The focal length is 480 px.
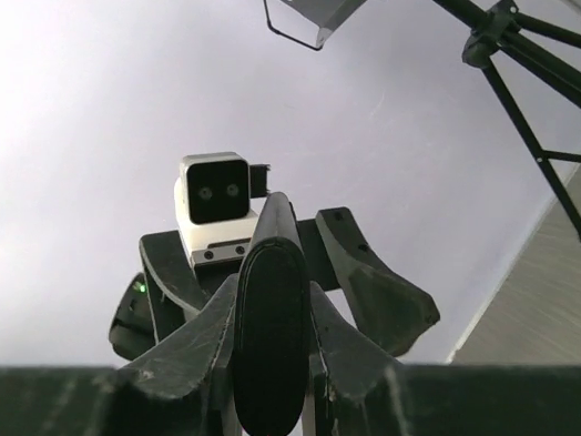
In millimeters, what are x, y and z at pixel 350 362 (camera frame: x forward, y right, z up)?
(83, 10, -25)

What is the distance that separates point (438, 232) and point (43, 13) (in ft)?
2.219

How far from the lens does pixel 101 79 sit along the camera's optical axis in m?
0.699

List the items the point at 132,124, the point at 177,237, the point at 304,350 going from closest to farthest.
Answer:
the point at 304,350 → the point at 177,237 → the point at 132,124

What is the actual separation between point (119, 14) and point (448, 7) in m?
0.463

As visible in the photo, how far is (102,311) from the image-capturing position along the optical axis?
743mm

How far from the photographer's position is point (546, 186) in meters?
0.775

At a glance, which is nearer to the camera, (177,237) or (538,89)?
(177,237)

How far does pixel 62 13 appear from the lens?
26.82 inches

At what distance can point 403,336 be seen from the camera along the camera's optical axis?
228 millimetres

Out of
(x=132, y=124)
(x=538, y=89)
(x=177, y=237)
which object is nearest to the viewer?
(x=177, y=237)

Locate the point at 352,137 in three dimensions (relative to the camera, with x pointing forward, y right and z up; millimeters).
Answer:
(751, 95, 125)

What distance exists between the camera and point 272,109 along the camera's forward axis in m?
0.733

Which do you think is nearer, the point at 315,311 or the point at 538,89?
the point at 315,311

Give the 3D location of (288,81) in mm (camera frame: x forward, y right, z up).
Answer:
(730, -3, 205)

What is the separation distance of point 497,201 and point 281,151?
0.364m

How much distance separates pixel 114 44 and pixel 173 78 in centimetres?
9.4

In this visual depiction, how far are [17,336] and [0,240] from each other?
15.5cm

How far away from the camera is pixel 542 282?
65.9cm

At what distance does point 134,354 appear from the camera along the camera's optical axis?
33.3 centimetres

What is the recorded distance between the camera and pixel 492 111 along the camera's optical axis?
2.522ft

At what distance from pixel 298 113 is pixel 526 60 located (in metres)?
0.345

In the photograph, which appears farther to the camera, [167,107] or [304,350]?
[167,107]
